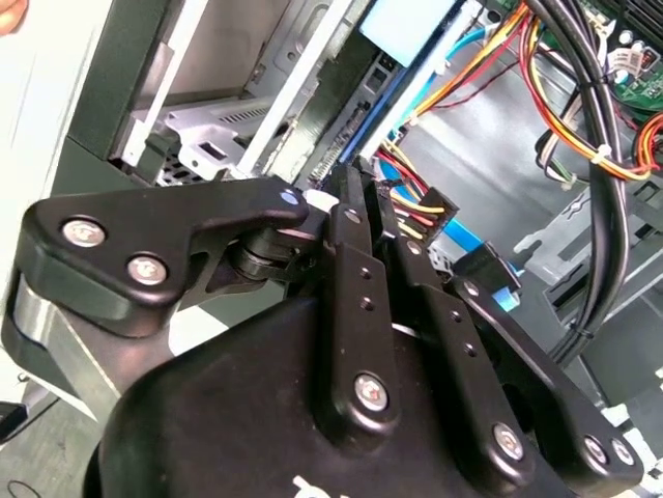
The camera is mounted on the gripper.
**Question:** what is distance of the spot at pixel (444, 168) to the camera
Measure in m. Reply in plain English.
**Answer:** The spot at pixel (444, 168) appears at a camera distance of 0.308 m.

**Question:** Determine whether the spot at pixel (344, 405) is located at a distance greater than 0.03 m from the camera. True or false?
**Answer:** True

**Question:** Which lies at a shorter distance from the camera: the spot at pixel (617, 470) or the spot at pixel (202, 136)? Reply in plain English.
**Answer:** Checking the spot at pixel (617, 470) against the spot at pixel (202, 136), the one with less depth is the spot at pixel (617, 470).

